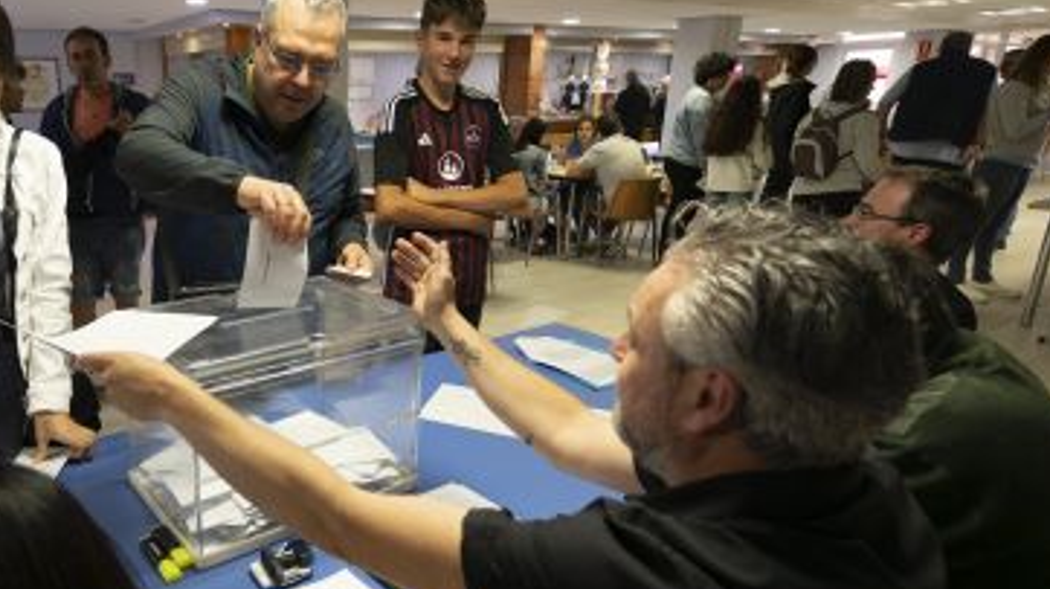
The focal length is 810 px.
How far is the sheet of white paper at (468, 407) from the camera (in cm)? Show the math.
Opposite edges: (420, 413), (518, 435)
True size ≈ 23.9 cm
Apparent size = √((518 − 420)² + (435 − 413)²) = 100 px
Distance = focal length × true size ÷ apparent size = 810 × 23.9 ÷ 100 = 193.6 cm
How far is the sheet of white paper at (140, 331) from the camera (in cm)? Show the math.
Opposite edges: (44, 340), (216, 318)
True size ≈ 26.2 cm
Apparent size = √((216 − 44)² + (340 − 318)²) = 173 px
Distance = focal length × true size ÷ apparent size = 810 × 26.2 ÷ 173 = 122.7 cm
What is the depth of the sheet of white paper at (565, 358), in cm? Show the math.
Opposite edges: (513, 340), (616, 376)
True size ≈ 31.0 cm
Apparent size = √((616 − 513)² + (376 − 340)²) = 109 px
Distance = focal length × true size ÷ apparent size = 810 × 31.0 ÷ 109 = 230.4 cm
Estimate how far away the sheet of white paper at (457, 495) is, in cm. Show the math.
Opposite edges: (434, 487), (500, 508)
True size ≈ 13.2 cm
Apparent size = √((500 − 434)² + (508 − 487)²) = 69 px
Distance = focal length × true size ÷ apparent size = 810 × 13.2 ÷ 69 = 155.0 cm
